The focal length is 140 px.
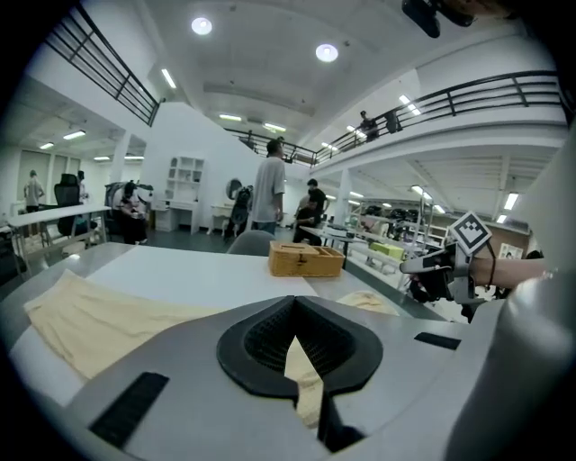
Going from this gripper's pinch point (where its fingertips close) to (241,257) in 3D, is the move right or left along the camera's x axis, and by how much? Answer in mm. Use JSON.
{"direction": "left", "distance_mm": 237}

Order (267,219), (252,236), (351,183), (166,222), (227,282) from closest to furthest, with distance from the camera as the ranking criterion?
(227,282) < (252,236) < (267,219) < (166,222) < (351,183)

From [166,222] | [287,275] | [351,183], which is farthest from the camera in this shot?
[351,183]

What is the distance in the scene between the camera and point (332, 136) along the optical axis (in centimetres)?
635.6

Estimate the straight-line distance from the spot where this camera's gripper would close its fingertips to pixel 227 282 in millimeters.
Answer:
364

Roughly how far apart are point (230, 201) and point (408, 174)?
15.277 ft

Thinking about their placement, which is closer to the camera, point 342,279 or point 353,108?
point 342,279

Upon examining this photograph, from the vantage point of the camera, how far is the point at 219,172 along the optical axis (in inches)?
128.21

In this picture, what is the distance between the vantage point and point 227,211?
3.221 meters

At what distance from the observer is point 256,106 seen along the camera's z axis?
5.402m

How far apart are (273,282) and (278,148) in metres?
1.642

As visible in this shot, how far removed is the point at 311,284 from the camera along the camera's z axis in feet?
1.520

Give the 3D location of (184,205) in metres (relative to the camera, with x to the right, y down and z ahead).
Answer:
(-2.577, -0.573, 2.750)

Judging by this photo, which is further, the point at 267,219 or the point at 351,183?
the point at 351,183

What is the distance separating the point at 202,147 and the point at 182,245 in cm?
263.4

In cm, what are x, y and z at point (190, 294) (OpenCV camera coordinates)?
(-26.6, 17.1, 28.7)

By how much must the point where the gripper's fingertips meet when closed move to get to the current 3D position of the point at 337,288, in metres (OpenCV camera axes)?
(0.158, 0.163, 0.354)

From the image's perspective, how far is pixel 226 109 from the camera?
554.9cm

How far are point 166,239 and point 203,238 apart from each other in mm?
808

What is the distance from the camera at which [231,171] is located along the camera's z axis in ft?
11.132

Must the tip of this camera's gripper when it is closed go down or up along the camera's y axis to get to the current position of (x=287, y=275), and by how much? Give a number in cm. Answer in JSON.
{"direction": "down", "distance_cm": 11.5}

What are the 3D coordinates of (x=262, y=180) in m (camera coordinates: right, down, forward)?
(-0.368, -0.600, 1.590)

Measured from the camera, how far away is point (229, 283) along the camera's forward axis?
0.384 meters

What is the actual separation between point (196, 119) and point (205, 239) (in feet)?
10.950

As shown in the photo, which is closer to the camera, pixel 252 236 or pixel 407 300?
pixel 252 236

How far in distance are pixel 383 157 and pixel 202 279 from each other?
10.941ft

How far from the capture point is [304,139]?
704.7cm
